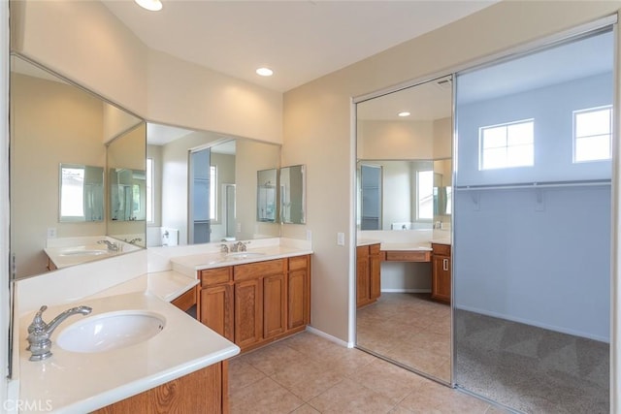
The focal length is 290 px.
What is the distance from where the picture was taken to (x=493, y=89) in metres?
2.58

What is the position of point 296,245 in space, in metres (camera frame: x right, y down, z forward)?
(-0.16, 0.45, 3.40)

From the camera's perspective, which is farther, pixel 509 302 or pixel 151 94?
pixel 509 302

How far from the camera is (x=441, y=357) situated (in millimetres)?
2588

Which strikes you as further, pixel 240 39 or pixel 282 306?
pixel 282 306

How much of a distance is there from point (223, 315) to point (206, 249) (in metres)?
0.74

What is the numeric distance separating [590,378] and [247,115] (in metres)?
3.77

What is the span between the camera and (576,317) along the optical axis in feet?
8.43

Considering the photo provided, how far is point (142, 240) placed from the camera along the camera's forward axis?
249 cm

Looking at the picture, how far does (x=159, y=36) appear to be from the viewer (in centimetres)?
234

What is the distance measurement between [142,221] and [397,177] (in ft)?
7.60

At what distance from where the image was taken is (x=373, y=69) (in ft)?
8.89

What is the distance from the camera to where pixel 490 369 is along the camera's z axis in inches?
97.0

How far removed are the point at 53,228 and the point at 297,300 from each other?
2160 millimetres

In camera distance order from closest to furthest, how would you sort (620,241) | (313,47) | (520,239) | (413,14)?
(620,241), (413,14), (313,47), (520,239)

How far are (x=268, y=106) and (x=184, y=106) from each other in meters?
1.00

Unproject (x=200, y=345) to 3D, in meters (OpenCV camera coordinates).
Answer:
(-0.41, 0.51, 1.09)

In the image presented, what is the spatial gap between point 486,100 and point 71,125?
321cm

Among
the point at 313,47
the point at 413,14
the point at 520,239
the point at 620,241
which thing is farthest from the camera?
the point at 520,239

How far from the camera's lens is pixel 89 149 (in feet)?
6.20

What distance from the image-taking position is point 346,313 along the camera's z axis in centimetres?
292

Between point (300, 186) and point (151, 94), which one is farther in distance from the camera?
point (300, 186)

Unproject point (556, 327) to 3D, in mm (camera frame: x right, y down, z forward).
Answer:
(2300, 1125, 2758)
